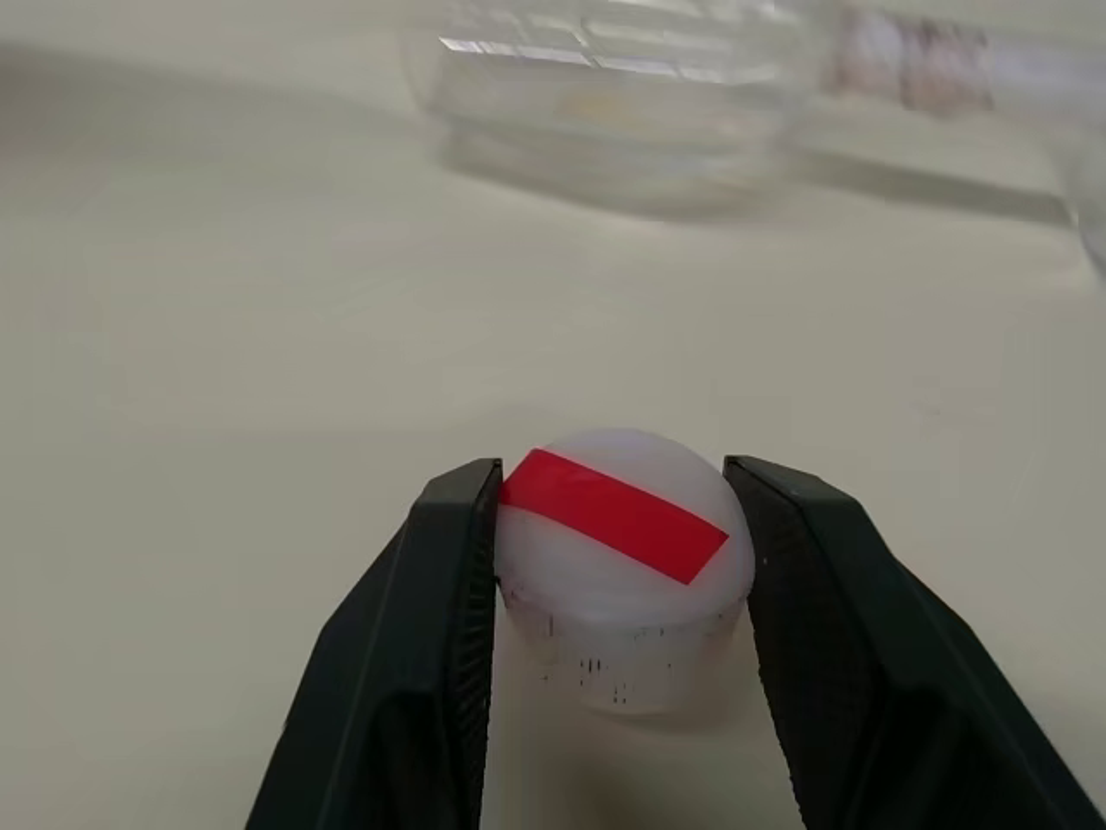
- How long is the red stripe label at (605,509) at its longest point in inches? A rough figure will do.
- around 1 inch
